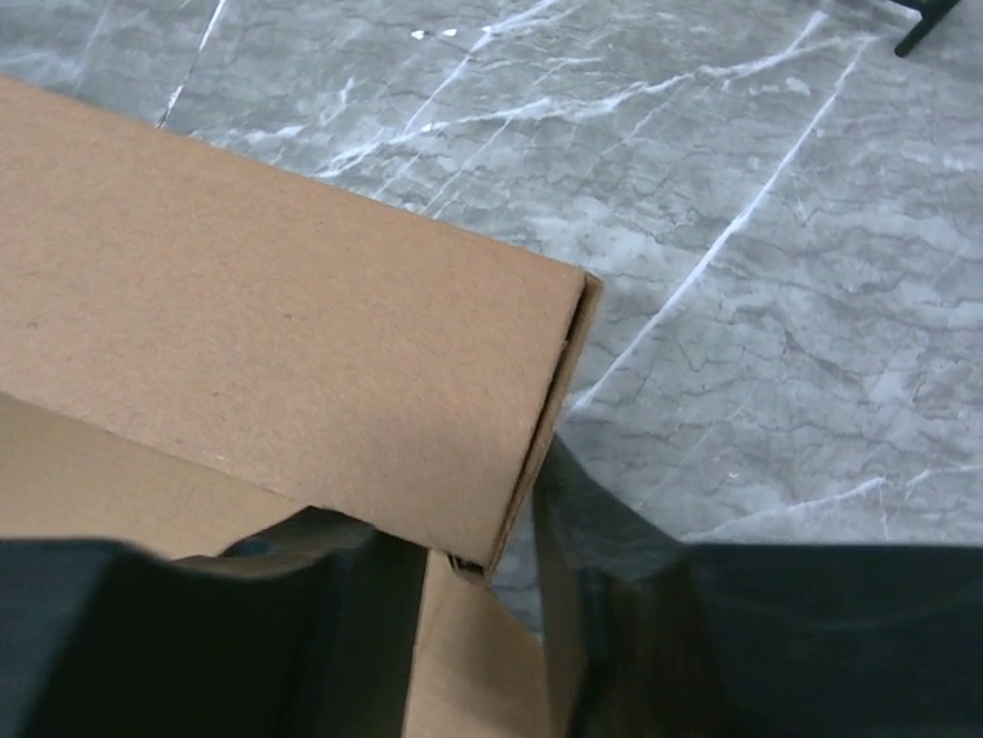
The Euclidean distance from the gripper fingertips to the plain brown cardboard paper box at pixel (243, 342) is 6.9 cm.
